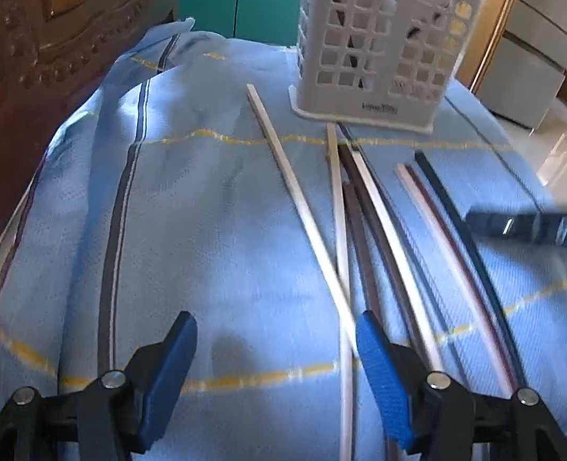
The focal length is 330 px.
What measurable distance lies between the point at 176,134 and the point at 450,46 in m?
0.23

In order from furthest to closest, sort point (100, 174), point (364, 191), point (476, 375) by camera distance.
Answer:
1. point (364, 191)
2. point (100, 174)
3. point (476, 375)

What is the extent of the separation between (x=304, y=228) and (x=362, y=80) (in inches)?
5.59

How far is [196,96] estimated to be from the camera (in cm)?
25.1

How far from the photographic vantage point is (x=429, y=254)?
0.593 ft

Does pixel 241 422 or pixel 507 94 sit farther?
pixel 507 94

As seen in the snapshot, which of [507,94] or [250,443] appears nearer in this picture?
[250,443]

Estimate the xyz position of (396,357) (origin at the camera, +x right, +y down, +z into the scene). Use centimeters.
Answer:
(3.4, 3.8, 8.7)

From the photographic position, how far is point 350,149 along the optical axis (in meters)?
0.24

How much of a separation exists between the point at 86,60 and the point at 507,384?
0.29 m

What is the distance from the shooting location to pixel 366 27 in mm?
199

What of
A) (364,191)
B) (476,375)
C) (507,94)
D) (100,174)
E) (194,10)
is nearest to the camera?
(476,375)

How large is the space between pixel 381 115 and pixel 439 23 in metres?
0.10

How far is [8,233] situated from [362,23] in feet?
0.81

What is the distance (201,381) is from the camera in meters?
0.12

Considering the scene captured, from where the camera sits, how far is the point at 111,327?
0.12 meters

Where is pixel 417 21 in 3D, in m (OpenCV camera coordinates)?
(0.102, -0.157, 0.192)

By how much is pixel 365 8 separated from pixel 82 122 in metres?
0.20

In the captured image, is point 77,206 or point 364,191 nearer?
point 77,206

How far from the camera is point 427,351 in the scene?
0.456ft

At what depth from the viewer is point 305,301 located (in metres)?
0.15

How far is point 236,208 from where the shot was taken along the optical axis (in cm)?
18.0

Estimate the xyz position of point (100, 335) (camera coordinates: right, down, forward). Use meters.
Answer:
(-0.079, 0.045, 0.120)
